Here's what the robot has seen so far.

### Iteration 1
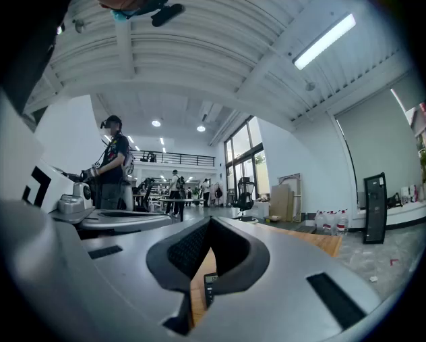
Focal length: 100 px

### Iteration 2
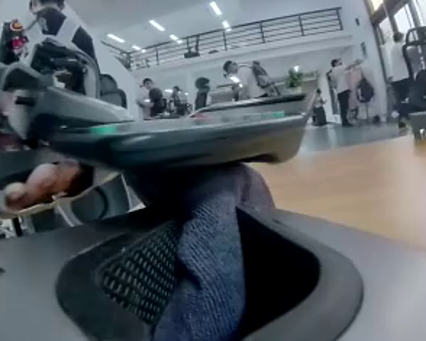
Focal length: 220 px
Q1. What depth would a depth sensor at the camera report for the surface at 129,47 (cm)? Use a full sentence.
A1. Relative to the camera, the surface at 129,47 sits at a depth of 570 cm.

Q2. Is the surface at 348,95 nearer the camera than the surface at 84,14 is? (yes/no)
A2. yes

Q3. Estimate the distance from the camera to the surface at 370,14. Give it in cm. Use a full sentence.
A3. From the lens, the surface at 370,14 is about 326 cm away.

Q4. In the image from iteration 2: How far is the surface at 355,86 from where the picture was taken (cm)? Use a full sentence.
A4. By my estimate, the surface at 355,86 is 381 cm from the camera.

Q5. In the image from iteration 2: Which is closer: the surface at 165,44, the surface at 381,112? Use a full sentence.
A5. Out of the surface at 165,44 and the surface at 381,112, closest to the camera is the surface at 381,112.

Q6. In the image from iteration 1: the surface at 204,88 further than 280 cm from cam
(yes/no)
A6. no

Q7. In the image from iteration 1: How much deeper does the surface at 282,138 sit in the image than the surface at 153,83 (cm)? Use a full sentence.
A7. From the viewpoint, the surface at 282,138 is farther than the surface at 153,83 by approximately 150 cm.

